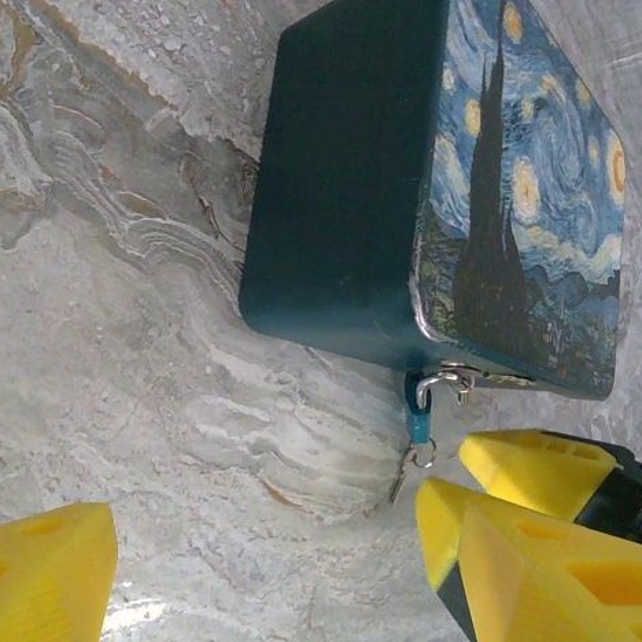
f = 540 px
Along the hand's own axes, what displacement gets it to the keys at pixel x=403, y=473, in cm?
In the end effector's own frame, reaching the keys at pixel x=403, y=473 takes a move of 6 centimeters to the right, 10 centimeters down and 14 centimeters forward.
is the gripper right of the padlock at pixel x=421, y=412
Nope.
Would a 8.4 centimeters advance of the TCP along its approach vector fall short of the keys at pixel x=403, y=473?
Yep.
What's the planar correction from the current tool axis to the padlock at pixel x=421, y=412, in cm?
Move 6 centimeters to the right and 7 centimeters down.
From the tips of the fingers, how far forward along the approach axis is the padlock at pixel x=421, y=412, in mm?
The padlock at pixel x=421, y=412 is 141 millimeters ahead.
